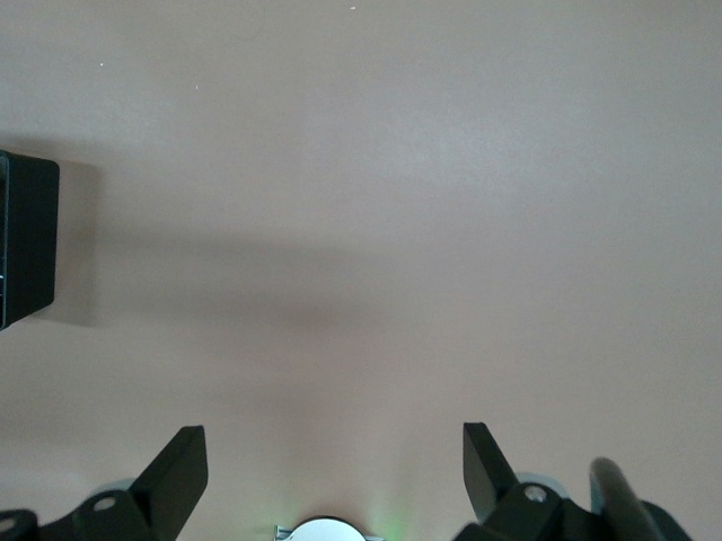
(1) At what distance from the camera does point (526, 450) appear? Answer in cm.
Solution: 69.9 cm
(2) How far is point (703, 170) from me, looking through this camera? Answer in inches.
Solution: 23.9 in
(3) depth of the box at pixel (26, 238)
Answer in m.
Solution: 0.588 m
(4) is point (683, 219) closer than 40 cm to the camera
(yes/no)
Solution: no
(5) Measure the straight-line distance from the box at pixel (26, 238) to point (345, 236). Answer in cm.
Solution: 43.6 cm
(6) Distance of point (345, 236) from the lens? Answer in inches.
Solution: 25.4 in
